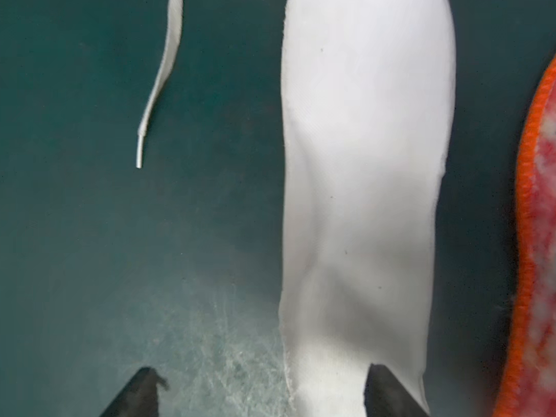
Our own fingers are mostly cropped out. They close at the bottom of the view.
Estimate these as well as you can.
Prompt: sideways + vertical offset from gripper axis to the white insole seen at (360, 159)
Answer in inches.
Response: right by 1.7, up by 1.1

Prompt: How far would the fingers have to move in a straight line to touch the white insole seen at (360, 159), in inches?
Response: 4.1

